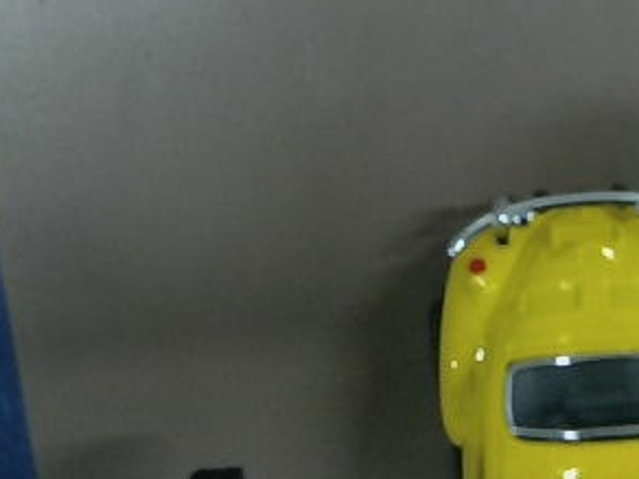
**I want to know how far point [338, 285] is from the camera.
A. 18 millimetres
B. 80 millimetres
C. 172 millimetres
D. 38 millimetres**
C

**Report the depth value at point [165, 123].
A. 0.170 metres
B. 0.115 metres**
A

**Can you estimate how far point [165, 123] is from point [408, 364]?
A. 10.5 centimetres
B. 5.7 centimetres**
B

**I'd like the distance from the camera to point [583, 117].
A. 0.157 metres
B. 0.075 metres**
A

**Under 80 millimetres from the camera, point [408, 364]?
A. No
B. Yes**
A

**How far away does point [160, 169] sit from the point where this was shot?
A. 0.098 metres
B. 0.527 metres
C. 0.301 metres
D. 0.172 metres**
D

